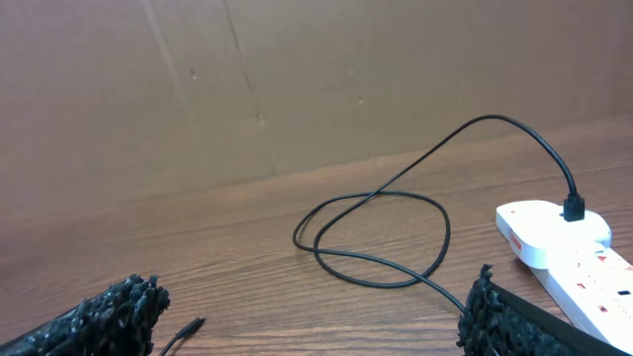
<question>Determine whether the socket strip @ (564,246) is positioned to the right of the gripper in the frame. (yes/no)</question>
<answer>yes</answer>
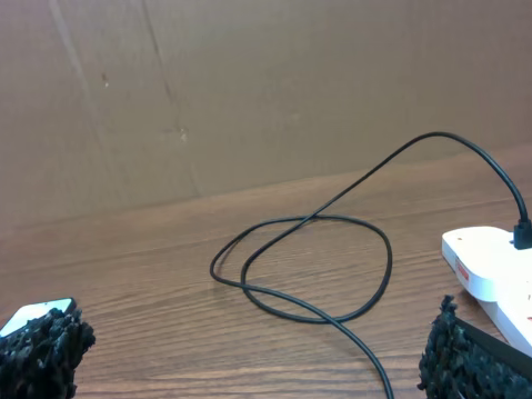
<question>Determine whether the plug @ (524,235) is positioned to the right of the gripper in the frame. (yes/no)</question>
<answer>yes</answer>
